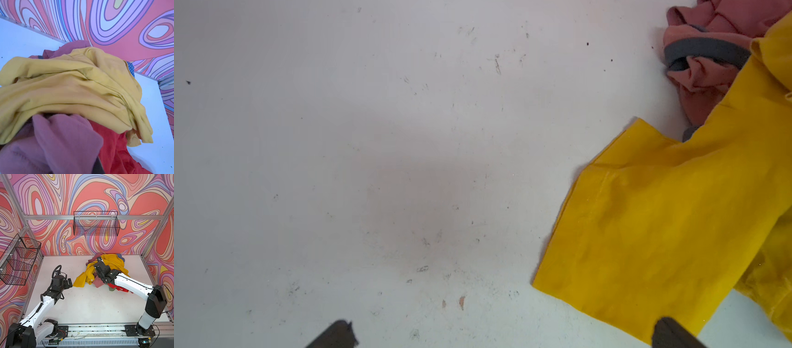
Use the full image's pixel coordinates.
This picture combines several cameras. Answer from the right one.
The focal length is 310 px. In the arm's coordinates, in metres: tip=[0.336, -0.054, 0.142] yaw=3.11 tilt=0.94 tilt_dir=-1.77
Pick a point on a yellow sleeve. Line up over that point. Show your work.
Yellow sleeve: at (655, 226)
Where the gripper would land: (456, 332)
Offset right in the image ≈ 0.138 m
Offset up in the image ≈ 0.063 m
Image right, in the arm's axes = (cos(yaw), sin(yaw)) = (cos(3.11), sin(3.11)) = (-1.000, 0.032)
Image up, in the arm's axes = (-sin(yaw), cos(yaw)) = (-0.032, -1.000)
Move = offset right × image right + offset up × image up = 0.138 × (-1.000, 0.032) + 0.063 × (-0.032, -1.000) = (-0.140, -0.059) m
Target = tip + move = (0.336, -0.054) + (-0.140, -0.059) = (0.196, -0.113) m
Length of the move = √((-0.140)² + (-0.059)²) = 0.152 m
Lined up before moving (within 0.02 m)? 0.152 ≥ 0.02, so no
